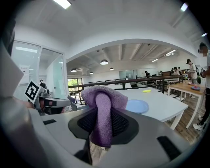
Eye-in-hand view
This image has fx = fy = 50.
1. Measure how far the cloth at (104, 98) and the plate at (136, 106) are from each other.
Approximately 0.53 metres.
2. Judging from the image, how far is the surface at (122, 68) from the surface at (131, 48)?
I get 2.60 metres.
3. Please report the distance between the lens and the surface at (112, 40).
Depth: 1.23 metres.
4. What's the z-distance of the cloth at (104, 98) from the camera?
Roughly 0.10 metres from the viewpoint.
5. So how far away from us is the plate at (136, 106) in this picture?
Roughly 0.45 metres from the viewpoint.
